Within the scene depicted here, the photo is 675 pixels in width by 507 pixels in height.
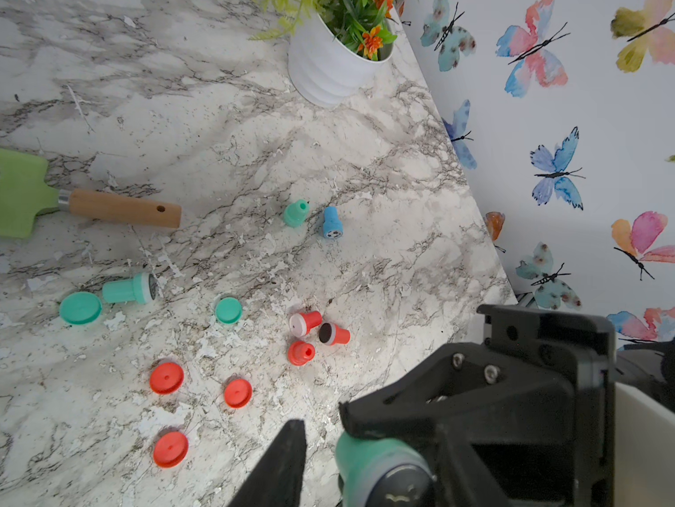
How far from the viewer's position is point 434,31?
67.0 cm

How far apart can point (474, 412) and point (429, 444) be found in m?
0.018

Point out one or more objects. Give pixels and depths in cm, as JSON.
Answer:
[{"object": "teal cap", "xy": [228, 310], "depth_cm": 33.3}, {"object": "stamp", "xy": [361, 455], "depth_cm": 9.2}, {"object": "bigger cap", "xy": [79, 308], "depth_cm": 27.7}]

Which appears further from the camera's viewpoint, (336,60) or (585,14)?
(585,14)

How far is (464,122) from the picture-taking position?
0.676 meters

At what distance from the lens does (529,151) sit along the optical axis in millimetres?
585

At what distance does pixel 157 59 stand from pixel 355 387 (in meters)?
0.435

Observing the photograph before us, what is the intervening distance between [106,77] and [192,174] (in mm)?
115

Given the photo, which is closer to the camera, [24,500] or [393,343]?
[24,500]

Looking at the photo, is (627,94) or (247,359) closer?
(247,359)

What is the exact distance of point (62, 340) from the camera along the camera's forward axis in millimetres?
271

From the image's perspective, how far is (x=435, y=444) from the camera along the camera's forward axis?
86 mm

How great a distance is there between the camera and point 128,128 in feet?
1.099

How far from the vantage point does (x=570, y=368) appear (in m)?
0.097

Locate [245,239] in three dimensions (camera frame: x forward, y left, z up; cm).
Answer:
(36.5, 10.6, 1.5)

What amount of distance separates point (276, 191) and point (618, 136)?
571 millimetres

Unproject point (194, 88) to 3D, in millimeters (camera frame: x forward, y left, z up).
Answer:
(380, 167, 183)

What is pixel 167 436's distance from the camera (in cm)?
28.4
